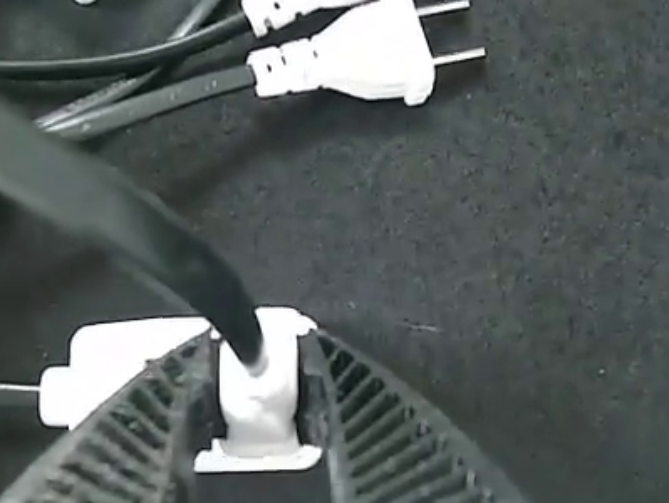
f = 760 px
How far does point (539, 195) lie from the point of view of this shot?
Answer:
16.7 cm
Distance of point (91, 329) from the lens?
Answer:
14.2 cm
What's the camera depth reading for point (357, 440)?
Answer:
10.3 cm
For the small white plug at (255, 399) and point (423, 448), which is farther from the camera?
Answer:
the small white plug at (255, 399)
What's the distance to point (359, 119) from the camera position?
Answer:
17.1 cm
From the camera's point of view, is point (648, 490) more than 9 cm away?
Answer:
yes
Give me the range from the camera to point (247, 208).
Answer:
16.8 cm
